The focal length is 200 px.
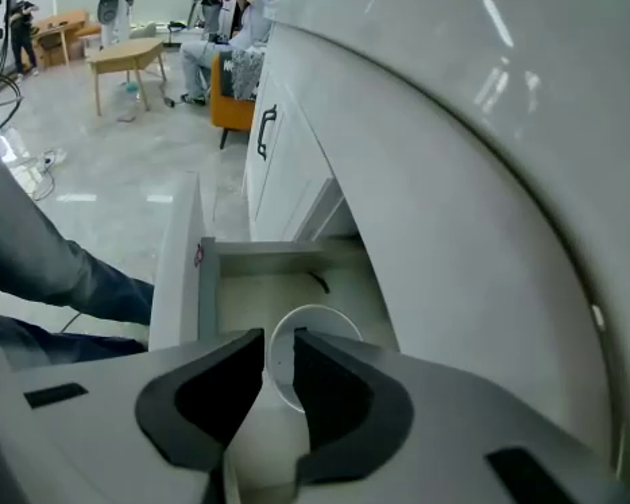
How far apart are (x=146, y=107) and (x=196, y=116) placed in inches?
16.69

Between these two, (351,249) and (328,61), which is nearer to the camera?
(328,61)

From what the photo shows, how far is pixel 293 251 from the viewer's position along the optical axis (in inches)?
8.38

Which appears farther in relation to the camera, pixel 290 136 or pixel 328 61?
pixel 290 136

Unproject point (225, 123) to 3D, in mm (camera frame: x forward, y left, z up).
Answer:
(907, 471, 709)

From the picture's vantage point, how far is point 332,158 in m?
0.170

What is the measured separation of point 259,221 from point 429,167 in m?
0.504

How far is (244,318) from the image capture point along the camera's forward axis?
0.219m

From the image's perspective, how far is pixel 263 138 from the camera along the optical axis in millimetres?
453

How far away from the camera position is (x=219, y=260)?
0.619 ft

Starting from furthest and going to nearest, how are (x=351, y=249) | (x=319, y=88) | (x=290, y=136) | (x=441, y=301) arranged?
(x=290, y=136) → (x=351, y=249) → (x=319, y=88) → (x=441, y=301)

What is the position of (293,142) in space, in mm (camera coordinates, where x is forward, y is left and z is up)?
(272, 28, 162)

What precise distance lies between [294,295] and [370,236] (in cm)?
14.6

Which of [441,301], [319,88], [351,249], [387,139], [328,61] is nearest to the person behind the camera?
[441,301]

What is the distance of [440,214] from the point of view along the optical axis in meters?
0.085

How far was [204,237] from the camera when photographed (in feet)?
0.529

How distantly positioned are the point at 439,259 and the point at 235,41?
1.740 meters

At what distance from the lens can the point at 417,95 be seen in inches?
3.28

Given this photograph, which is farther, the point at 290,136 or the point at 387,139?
the point at 290,136

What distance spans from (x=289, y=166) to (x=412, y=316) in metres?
0.268

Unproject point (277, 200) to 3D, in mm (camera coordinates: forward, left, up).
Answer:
(363, 69, 96)

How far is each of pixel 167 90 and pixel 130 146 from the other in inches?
34.36

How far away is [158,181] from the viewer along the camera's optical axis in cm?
79.2
